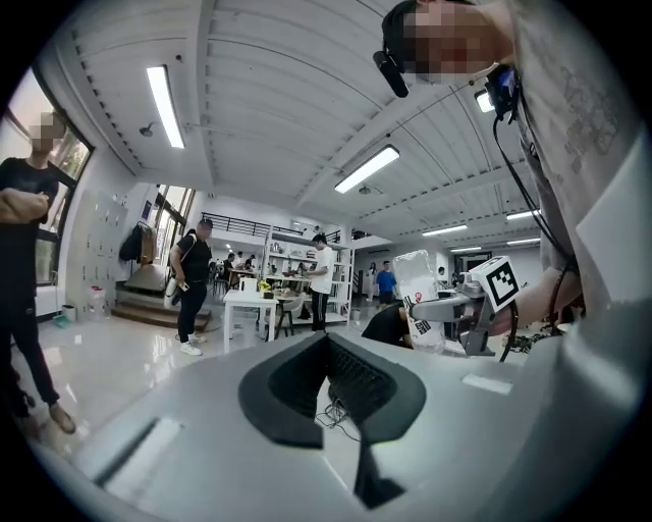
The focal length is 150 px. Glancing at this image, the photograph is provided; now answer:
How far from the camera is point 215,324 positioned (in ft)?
7.767

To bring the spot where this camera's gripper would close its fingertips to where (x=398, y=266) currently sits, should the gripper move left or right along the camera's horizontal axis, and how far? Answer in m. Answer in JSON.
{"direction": "right", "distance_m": 0.124}

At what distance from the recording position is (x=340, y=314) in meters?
3.852

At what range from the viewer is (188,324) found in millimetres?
1471

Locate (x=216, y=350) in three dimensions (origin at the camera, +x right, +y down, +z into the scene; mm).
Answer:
(-1408, 1228, 1574)

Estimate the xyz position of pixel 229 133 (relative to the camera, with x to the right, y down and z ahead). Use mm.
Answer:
(-1321, -1726, 1590)

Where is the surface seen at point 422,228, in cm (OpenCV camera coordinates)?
(326.3, -91.9, 456.8)

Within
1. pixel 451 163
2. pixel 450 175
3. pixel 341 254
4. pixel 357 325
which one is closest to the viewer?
pixel 451 163

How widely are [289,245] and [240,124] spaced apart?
2.258 m

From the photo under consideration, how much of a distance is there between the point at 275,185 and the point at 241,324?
112.24 inches

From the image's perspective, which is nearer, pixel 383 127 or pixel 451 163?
pixel 383 127

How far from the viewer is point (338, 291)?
378.5cm

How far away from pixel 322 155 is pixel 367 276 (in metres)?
4.327

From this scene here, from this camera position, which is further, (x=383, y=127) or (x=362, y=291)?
(x=362, y=291)

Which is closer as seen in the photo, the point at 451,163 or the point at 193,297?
the point at 193,297

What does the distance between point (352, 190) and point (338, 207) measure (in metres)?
0.930

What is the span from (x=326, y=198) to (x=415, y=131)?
2387 millimetres

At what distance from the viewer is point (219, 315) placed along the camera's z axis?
2.691 meters

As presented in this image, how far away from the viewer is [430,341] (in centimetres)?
21.4

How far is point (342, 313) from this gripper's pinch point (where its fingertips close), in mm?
4025

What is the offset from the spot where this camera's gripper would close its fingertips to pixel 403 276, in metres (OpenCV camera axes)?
(0.132, -0.018, 0.140)

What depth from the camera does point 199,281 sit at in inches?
61.12

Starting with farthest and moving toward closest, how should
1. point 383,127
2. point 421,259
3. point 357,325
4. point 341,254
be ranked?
1. point 341,254
2. point 357,325
3. point 383,127
4. point 421,259

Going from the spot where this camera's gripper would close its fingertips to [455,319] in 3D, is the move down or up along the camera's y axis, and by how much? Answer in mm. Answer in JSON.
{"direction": "down", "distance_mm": 40}

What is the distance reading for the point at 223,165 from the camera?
233.6cm

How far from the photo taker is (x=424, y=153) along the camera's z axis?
176.0 cm

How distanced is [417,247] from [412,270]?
5.719 meters
